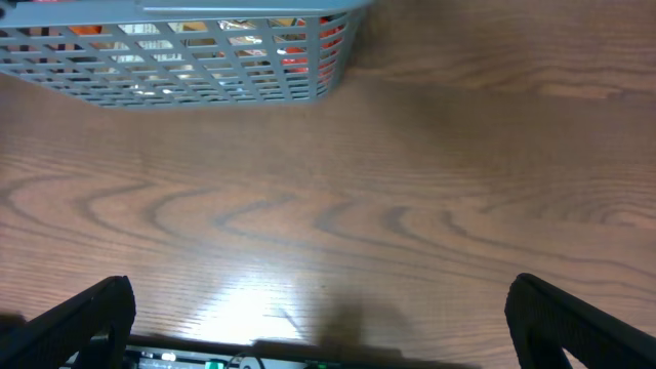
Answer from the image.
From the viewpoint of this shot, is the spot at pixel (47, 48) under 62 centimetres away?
yep
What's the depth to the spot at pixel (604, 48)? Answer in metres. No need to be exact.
Close to 0.48 metres.
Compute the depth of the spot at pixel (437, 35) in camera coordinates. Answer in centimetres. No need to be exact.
Close to 49 centimetres.
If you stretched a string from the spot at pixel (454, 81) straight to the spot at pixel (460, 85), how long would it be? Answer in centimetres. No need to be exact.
Around 1 centimetre.
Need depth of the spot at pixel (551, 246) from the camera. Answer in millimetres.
About 445 millimetres.
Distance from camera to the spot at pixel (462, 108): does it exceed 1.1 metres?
nope
